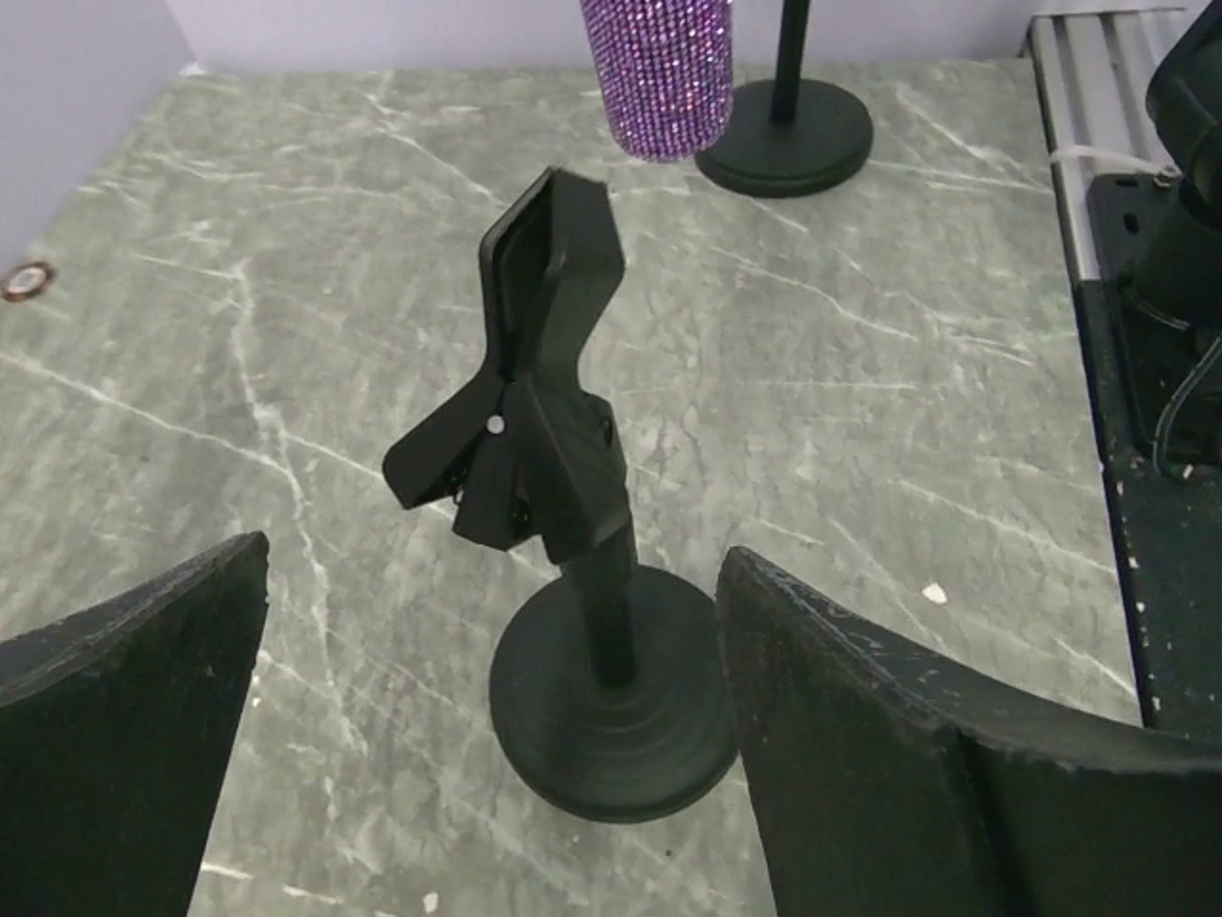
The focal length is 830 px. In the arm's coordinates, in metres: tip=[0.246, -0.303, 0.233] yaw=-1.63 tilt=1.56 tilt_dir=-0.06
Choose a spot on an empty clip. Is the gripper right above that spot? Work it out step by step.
Empty clip: pixel (543, 383)
Going straight down, the gripper lands at: (615, 852)
Offset right in the picture ≈ 0.011 m, after correcting for the viewing angle (in raw pixels, the point is left of the landing spot)
Offset up in the picture ≈ 0.039 m
Picture right, in the arm's axes = (cos(yaw), sin(yaw)) = (cos(-1.63), sin(-1.63)) = (-0.059, -0.998)
Picture up, in the arm's axes = (-sin(yaw), cos(yaw)) = (0.998, -0.059)
Move = offset right × picture right + offset up × picture up = 0.011 × (-0.059, -0.998) + 0.039 × (0.998, -0.059) = (0.038, -0.013) m
Goal = tip + move = (0.246, -0.303) + (0.038, -0.013) = (0.284, -0.316) m
Distance to move = √(0.038² + (-0.013)²) = 0.040 m
Lined up (within 0.02 m)? 0.040 ≥ 0.02, so no
